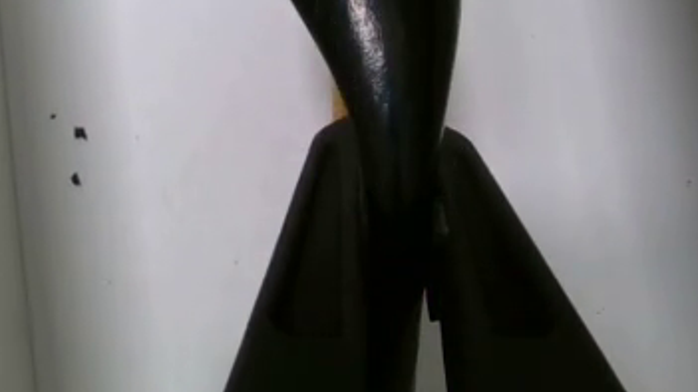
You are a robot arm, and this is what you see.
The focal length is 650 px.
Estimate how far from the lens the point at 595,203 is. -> 7.3 inches
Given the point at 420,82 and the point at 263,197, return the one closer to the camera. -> the point at 420,82
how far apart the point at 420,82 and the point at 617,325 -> 4.7 inches
